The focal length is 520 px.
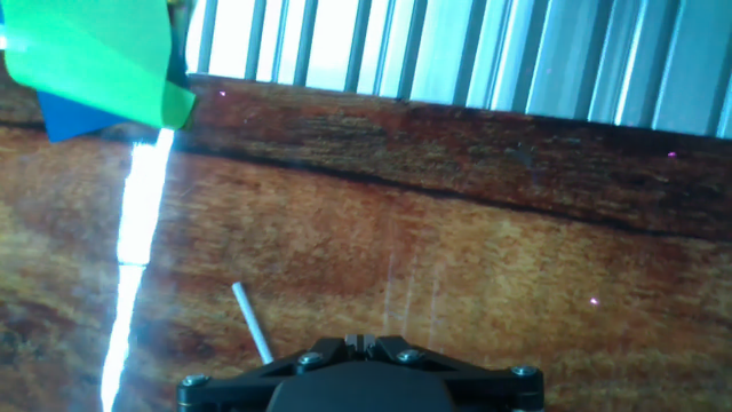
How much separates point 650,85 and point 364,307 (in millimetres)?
247

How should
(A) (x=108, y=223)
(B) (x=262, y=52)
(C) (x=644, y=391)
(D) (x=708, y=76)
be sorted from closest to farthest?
1. (D) (x=708, y=76)
2. (C) (x=644, y=391)
3. (B) (x=262, y=52)
4. (A) (x=108, y=223)

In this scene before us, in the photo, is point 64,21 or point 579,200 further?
point 64,21

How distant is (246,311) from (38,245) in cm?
20.3

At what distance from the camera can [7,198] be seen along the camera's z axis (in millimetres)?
455

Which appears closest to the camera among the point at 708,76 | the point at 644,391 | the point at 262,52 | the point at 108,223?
the point at 708,76

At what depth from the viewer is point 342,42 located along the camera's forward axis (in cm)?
37.7

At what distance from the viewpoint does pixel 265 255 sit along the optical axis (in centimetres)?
40.4

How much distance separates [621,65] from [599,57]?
0.01 m

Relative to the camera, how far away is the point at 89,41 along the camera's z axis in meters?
0.41

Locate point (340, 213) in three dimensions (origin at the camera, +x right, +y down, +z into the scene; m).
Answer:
(-0.022, 0.009, 0.388)

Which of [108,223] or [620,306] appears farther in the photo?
[108,223]

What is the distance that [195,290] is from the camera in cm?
42.1

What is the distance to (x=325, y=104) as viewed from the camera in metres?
0.38

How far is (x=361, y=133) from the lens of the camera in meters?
0.38

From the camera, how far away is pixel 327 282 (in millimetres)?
394

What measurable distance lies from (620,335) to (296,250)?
0.24m

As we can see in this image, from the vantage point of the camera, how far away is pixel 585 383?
0.36 m

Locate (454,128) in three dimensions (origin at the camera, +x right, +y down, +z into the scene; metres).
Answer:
(0.060, -0.051, 0.363)

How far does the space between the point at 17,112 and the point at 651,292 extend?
0.52 metres

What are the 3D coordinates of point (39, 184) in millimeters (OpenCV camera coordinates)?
(-283, -14, 446)

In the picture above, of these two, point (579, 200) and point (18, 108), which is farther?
point (18, 108)

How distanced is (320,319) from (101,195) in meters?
0.21
